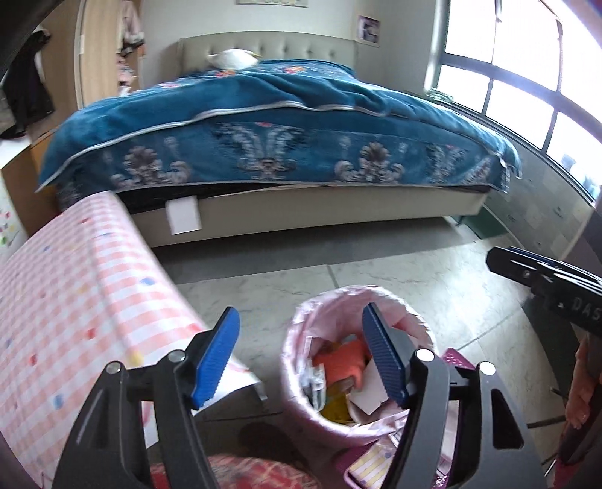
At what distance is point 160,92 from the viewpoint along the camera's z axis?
1.180 feet

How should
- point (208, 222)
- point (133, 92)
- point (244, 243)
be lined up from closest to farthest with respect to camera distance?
point (208, 222), point (244, 243), point (133, 92)

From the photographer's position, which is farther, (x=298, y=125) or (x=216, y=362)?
(x=298, y=125)

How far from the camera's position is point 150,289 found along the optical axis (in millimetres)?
218

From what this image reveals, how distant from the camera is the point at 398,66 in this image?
1756 millimetres

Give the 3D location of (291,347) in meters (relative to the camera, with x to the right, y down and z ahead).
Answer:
(-0.013, 0.140, 0.329)

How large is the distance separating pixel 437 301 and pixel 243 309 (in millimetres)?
670

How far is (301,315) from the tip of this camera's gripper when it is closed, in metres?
0.244

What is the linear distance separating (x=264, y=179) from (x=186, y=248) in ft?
1.541

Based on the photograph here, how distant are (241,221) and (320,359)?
0.433 m

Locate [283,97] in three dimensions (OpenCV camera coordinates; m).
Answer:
(-0.036, -0.337, 0.419)

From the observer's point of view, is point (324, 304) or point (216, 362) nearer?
point (216, 362)

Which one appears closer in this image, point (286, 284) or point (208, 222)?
point (208, 222)

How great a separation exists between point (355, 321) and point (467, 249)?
3.000 ft

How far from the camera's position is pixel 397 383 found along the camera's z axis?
66 mm

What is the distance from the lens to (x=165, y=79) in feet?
5.031

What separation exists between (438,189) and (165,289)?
3.028 feet

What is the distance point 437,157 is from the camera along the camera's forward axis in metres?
0.609

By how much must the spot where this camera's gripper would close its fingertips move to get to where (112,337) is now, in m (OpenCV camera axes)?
(-0.175, 0.043, 0.022)

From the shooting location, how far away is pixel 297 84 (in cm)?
42.1

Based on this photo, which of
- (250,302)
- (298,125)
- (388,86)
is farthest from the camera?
(388,86)

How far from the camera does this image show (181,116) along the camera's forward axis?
371 mm

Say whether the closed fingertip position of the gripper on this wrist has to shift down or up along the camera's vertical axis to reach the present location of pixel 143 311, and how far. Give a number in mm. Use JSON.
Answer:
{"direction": "down", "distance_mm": 22}

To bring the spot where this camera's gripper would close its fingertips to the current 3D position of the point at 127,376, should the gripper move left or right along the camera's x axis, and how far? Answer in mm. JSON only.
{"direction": "left", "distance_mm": 63}

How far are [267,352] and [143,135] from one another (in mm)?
616

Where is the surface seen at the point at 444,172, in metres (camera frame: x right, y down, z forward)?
(0.506, -0.286, 0.662)

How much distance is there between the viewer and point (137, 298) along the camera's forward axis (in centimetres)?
19.6
